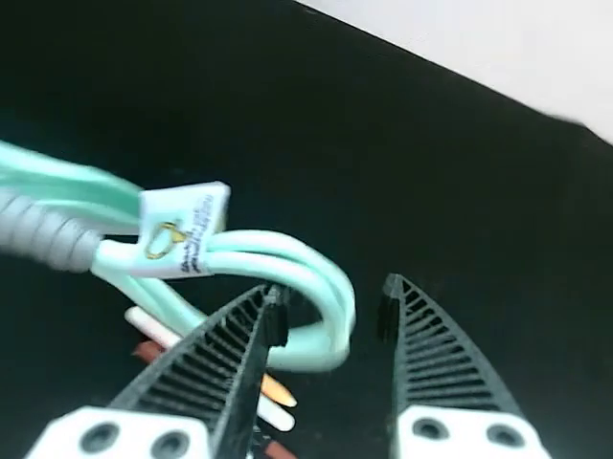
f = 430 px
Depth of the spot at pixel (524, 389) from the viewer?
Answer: Approximately 13.3 in
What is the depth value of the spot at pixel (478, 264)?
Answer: Approximately 14.6 in
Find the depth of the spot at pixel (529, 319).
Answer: Approximately 14.1 in
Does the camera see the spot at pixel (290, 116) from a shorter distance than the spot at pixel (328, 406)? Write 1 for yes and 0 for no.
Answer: 0
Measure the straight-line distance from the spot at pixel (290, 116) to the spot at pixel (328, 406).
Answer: Approximately 10.0 in
